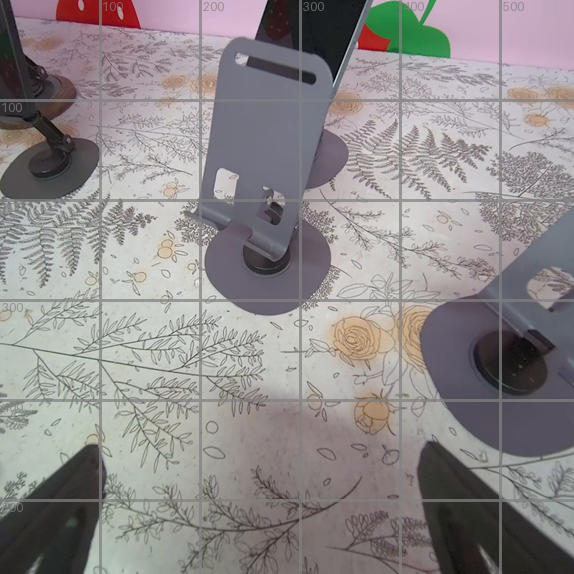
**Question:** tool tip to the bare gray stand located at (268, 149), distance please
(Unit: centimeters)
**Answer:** 12.3 centimetres

